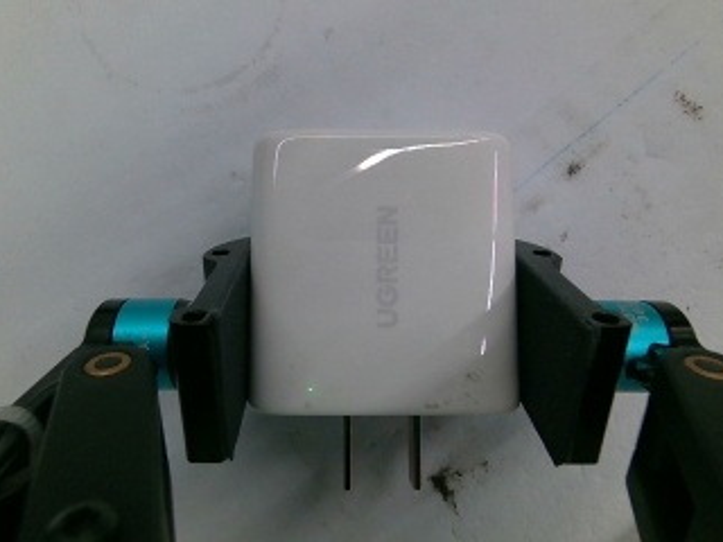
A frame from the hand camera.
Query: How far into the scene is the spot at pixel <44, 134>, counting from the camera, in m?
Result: 0.109 meters
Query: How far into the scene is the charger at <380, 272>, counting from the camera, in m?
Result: 0.074 meters
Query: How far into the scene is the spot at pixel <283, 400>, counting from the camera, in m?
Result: 0.075 meters
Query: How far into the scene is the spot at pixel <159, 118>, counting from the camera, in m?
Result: 0.112 meters
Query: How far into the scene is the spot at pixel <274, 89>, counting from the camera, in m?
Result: 0.114 meters
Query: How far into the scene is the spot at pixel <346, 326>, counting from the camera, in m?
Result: 0.074 meters
